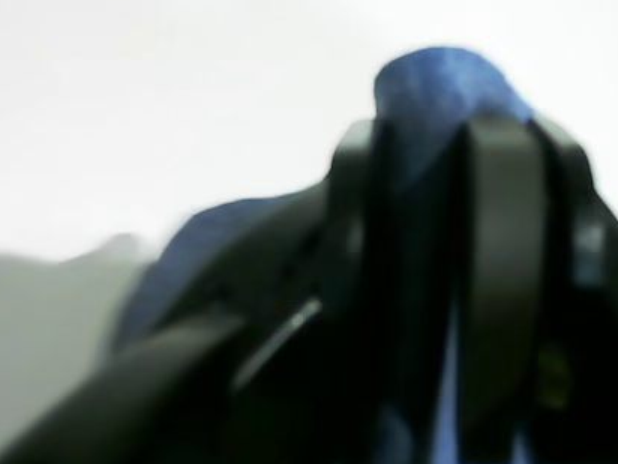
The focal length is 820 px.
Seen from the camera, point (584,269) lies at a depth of 0.09 meters.
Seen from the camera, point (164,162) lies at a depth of 0.22 meters.
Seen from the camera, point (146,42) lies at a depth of 0.23 meters.
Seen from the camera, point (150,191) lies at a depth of 0.22 meters.
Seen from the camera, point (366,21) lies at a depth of 0.29 meters.
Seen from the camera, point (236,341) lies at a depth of 0.09 meters.
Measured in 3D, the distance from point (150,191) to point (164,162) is 0.01 meters.
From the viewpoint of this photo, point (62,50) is 0.21 meters away.
